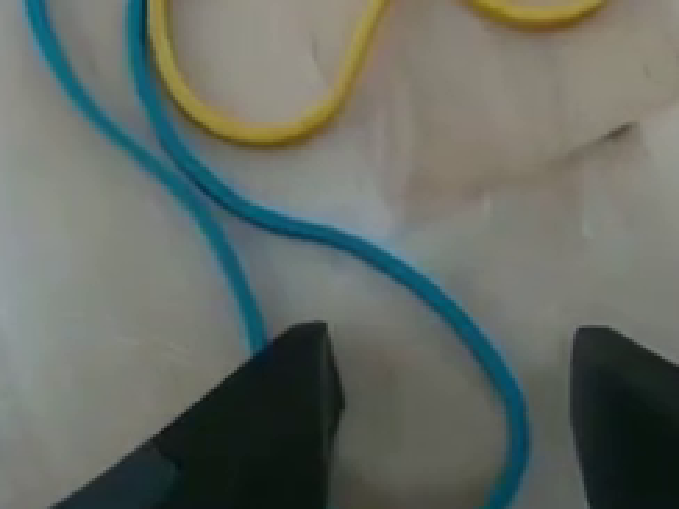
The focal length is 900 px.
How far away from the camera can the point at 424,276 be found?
118mm

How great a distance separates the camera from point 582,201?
11.9 centimetres

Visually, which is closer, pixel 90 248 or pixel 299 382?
pixel 299 382

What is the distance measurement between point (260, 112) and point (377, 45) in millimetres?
18

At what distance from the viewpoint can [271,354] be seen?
0.321 feet

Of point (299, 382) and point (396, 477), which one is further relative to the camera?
point (396, 477)

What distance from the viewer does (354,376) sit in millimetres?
118

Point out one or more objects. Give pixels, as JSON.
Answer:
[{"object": "thin teal rubber band", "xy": [185, 193]}]

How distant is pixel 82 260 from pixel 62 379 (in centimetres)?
1.6

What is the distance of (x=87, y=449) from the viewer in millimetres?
119

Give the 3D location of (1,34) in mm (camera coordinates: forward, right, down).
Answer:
(123, -46, -30)

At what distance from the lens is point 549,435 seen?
11.8 centimetres

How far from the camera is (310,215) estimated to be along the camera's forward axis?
11.9 cm

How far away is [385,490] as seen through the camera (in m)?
0.118

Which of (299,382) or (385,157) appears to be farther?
(385,157)

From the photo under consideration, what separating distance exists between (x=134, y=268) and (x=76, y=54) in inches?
1.19

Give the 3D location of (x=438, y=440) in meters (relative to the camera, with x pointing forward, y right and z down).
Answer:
(0.118, 0.013, 0.024)
